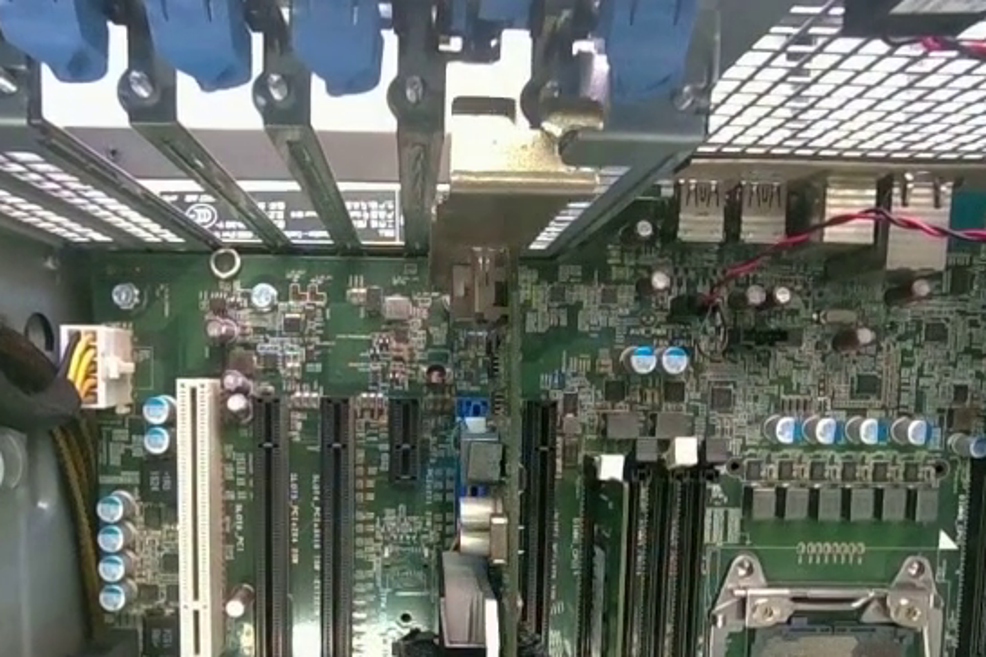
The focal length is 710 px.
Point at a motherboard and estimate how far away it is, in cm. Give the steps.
Position in the image: (726, 473)
Opposite edges: (100, 459), (967, 523)
Size in pixels = √((967 − 100)² + (523 − 459)²) = 869 px
Real size ≈ 27.4 cm
Depth = focal length × real size ÷ size in pixels = 710 × 27.4 ÷ 869 = 22.4 cm
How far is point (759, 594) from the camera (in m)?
0.221
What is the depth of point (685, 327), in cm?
21.8
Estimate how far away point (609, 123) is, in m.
0.107
